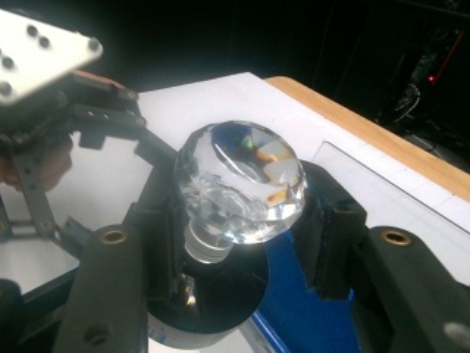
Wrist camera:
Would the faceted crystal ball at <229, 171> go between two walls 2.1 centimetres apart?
No

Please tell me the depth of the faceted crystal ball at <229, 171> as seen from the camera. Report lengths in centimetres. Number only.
8.1

